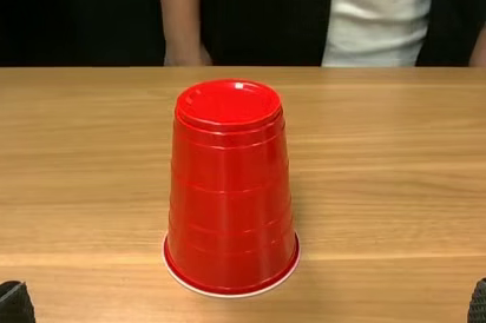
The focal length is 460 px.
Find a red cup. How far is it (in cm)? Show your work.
Location: (231, 244)
Edge pixels: (231, 80), (231, 296)
Size in the image = 296 - 80 = 216 px
True size ≈ 13.5 cm
Distance from the camera = focal length × true size / size in the image = 460 × 13.5 / 216 = 28.8 cm
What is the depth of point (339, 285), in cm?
29.7
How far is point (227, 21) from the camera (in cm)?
63.5
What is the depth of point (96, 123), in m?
0.48
